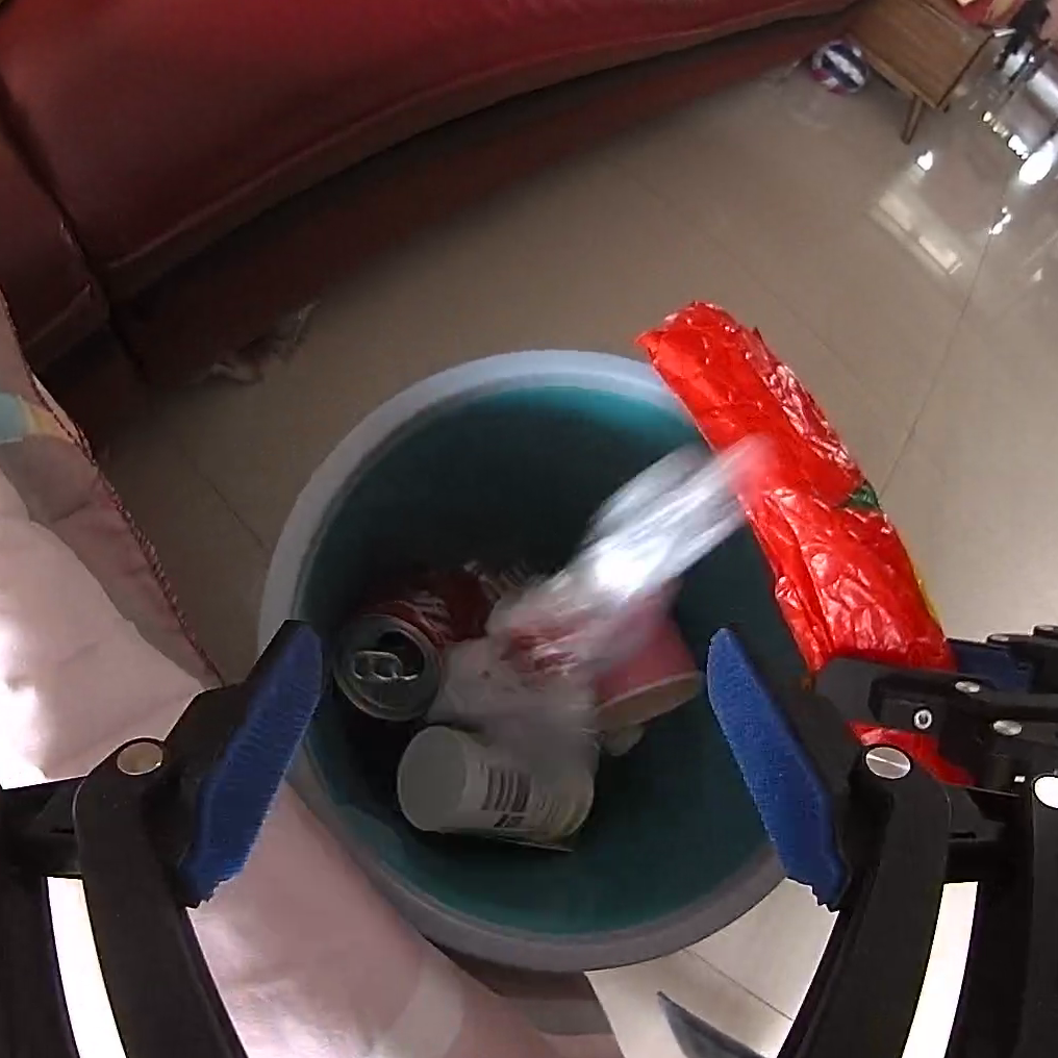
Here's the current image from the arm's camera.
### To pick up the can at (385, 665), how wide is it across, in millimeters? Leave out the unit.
42

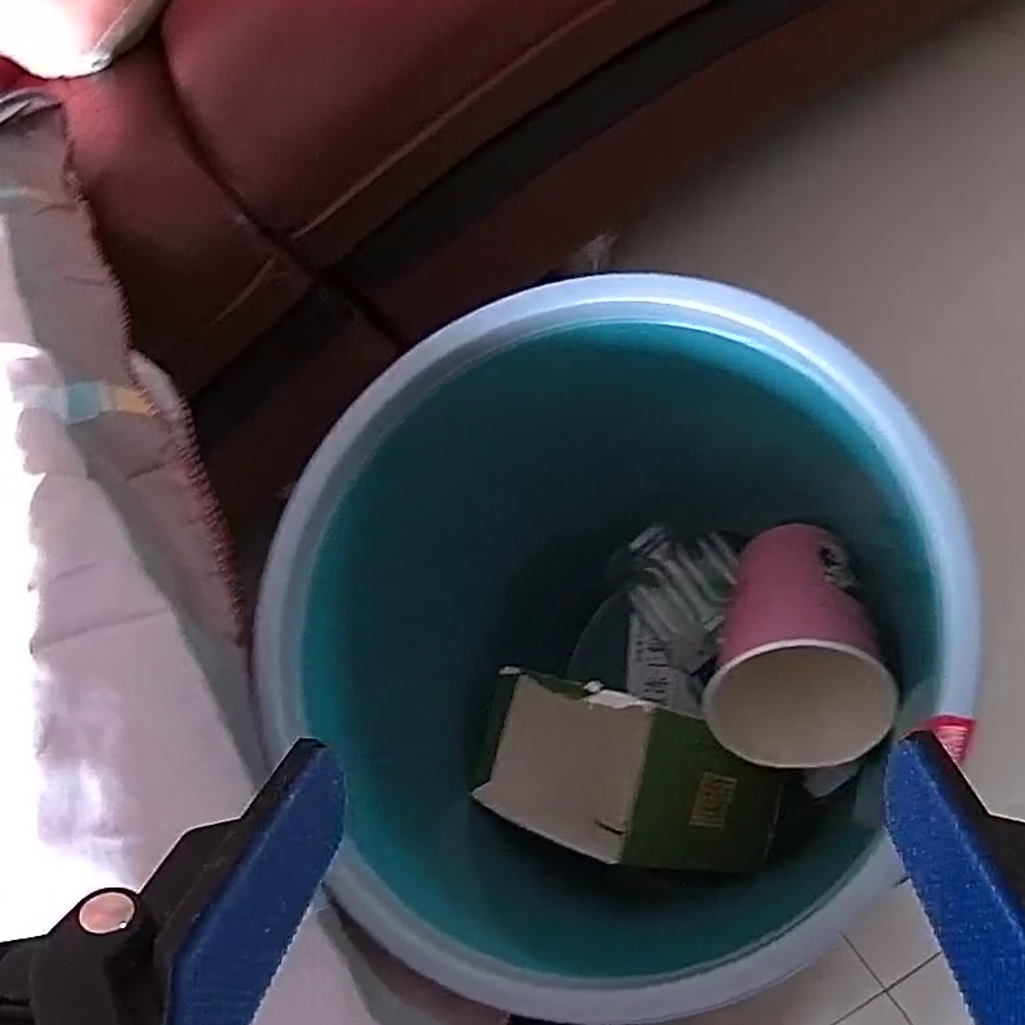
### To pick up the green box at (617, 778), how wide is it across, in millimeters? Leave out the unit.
64

